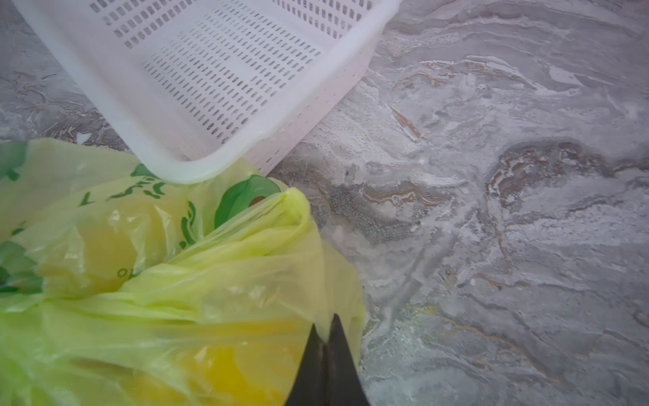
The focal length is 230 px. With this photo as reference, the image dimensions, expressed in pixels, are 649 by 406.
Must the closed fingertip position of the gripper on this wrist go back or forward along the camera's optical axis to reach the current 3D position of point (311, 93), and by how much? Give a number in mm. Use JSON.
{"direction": "forward", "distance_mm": 57}

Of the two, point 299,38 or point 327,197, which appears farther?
point 299,38

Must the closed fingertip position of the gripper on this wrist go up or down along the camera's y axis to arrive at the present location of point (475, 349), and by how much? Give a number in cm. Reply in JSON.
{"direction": "down", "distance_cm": 6.3}

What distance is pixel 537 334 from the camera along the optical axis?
181 mm

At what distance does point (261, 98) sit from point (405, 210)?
21.1cm

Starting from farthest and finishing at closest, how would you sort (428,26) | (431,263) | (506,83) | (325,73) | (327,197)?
(428,26) > (506,83) > (327,197) > (431,263) > (325,73)

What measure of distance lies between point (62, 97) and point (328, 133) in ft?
1.26

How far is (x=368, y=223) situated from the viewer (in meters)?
0.22

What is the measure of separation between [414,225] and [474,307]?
78 mm

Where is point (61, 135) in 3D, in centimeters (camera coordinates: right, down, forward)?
(-34.8, -7.6, 29.8)

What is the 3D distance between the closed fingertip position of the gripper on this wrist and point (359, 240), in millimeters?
129

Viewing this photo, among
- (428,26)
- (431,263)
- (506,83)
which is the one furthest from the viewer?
(428,26)

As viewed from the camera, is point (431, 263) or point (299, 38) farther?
point (299, 38)

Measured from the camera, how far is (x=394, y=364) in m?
0.18

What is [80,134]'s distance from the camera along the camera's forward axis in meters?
0.30

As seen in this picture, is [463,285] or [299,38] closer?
[463,285]

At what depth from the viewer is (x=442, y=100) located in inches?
10.34

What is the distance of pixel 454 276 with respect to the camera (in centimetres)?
20.1

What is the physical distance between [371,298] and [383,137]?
0.513 ft

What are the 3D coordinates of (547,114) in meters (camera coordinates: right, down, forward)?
(0.238, -0.084, 0.245)

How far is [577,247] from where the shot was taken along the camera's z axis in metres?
0.20

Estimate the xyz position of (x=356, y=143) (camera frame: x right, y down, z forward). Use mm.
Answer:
(33, -57, 254)

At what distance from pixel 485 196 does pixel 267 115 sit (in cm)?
21.3

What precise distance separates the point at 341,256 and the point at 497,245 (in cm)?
14.2

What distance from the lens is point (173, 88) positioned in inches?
11.77

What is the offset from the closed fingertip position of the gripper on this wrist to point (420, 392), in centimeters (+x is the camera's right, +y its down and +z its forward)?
(7.3, 9.0, 8.2)

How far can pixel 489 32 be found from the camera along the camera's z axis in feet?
0.95
